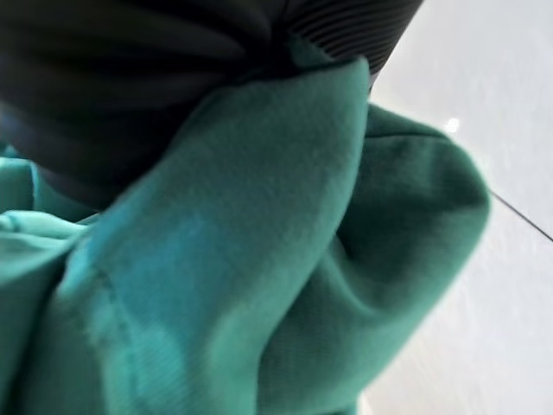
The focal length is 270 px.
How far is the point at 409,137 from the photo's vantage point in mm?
70

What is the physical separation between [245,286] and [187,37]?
0.049 metres

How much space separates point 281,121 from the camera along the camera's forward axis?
2.34 inches

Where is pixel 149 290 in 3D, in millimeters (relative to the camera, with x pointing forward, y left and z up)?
(57, 24, -15)

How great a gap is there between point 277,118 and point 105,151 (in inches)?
1.60

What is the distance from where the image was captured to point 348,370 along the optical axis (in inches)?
2.45

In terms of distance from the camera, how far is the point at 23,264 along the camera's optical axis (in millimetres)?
60

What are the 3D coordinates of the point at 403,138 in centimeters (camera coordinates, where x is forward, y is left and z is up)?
(7.0, -3.6, 2.1)

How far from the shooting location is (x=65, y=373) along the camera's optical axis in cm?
5.4

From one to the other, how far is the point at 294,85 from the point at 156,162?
0.118 feet

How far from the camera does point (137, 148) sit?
6.3cm

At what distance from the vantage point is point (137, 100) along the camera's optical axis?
0.056 meters

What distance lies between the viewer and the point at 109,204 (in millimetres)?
74

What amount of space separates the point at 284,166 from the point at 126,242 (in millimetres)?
38

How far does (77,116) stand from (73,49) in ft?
0.049

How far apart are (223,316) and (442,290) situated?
0.054m

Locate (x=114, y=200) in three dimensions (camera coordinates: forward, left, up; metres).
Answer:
(0.072, 0.039, 0.005)

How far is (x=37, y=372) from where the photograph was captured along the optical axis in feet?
0.180
